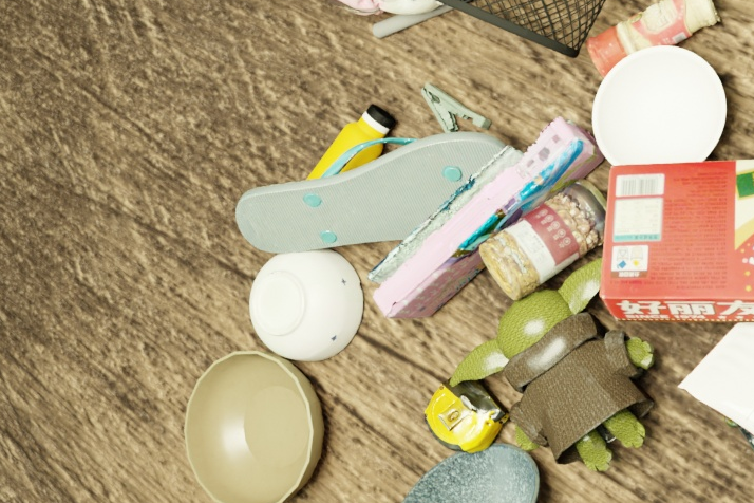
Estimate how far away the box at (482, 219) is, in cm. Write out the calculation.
Endpoints: (384, 314), (587, 133)
True size ≈ 23.6 cm
Size in the image = √((587 − 384)² + (314 − 133)²) = 272 px
Focal length ≈ 970 px
Depth = focal length × true size / size in the image = 970 × 23.6 / 272 = 84.2 cm
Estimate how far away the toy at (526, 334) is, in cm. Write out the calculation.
Endpoints: (511, 304), (609, 468)
True size ≈ 15.7 cm
Size in the image = √((609 − 511)² + (468 − 304)²) = 191 px
Depth = focal length × true size / size in the image = 970 × 15.7 / 191 = 79.7 cm
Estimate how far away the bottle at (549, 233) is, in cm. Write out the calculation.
Endpoints: (491, 276), (603, 201)
True size ≈ 11.3 cm
Size in the image = √((603 − 491)² + (276 − 201)²) = 135 px
Depth = focal length × true size / size in the image = 970 × 11.3 / 135 = 81.2 cm
